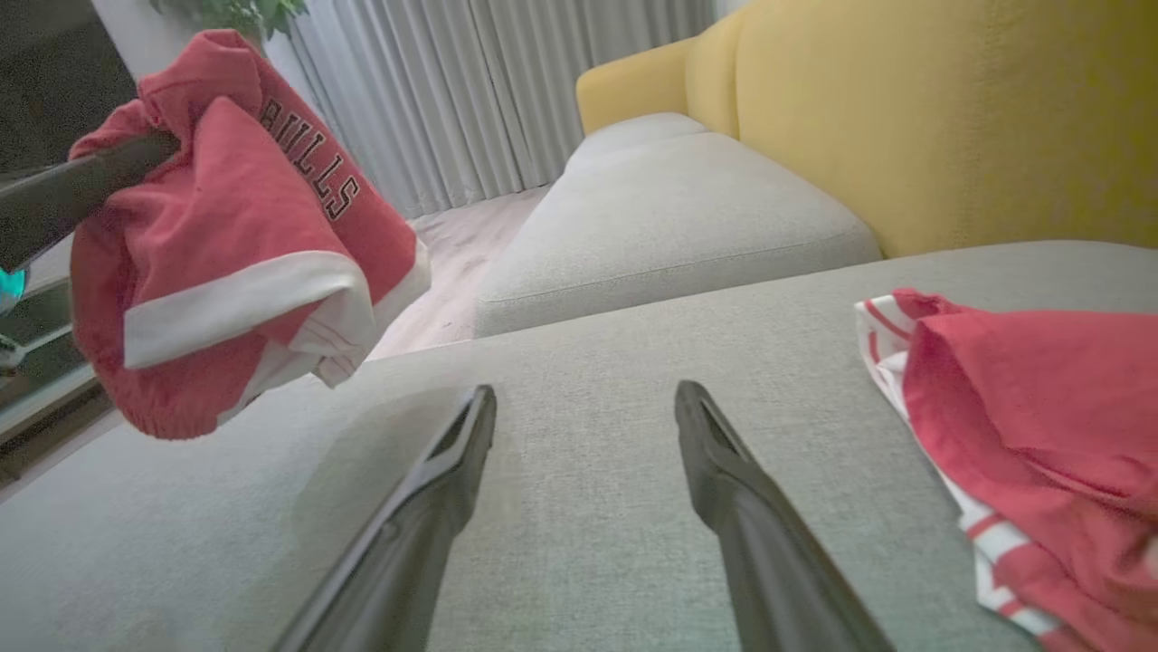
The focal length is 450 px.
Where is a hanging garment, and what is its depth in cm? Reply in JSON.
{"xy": [245, 236], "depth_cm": 17.6}
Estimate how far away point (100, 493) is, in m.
0.333
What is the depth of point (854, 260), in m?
0.544
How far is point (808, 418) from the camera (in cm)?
22.2
